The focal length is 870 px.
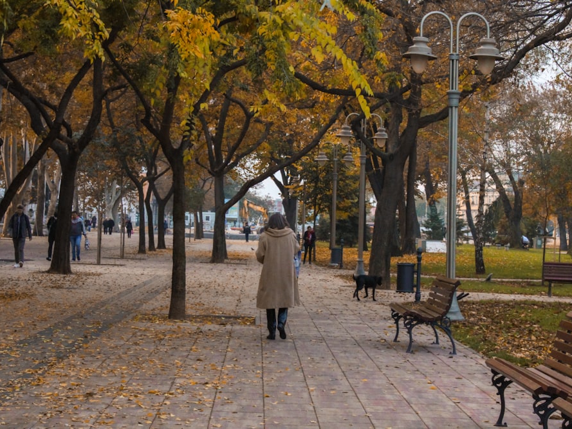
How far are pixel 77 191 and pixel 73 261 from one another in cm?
2865

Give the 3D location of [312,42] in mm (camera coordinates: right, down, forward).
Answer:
(591, -3861, 19508)

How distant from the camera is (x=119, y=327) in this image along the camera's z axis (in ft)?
40.8

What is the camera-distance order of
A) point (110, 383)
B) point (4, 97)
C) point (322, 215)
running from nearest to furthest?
point (110, 383)
point (4, 97)
point (322, 215)

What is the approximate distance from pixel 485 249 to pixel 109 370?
52.4 metres

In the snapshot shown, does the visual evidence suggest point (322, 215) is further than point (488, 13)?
Yes

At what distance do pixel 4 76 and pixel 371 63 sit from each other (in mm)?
8640

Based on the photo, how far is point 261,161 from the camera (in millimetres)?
44371

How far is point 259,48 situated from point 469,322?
6.11 metres

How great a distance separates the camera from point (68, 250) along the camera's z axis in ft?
75.6

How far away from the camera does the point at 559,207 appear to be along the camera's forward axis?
111 feet

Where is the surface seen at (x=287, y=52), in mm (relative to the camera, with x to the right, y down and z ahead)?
(25, -2077, 11165)

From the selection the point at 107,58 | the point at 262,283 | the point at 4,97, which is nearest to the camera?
the point at 262,283

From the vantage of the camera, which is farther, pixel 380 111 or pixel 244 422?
pixel 380 111

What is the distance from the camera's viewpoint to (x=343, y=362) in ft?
31.9

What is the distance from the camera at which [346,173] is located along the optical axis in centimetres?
4074

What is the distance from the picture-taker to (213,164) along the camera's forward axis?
32.4 meters

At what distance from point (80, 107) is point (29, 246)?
1270 cm

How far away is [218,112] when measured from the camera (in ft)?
108

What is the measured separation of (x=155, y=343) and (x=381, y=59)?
4644mm

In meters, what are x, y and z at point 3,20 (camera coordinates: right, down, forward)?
(-2.93, -2.01, 9.10)

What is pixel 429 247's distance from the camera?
56260 millimetres

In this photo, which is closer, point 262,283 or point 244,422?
point 244,422
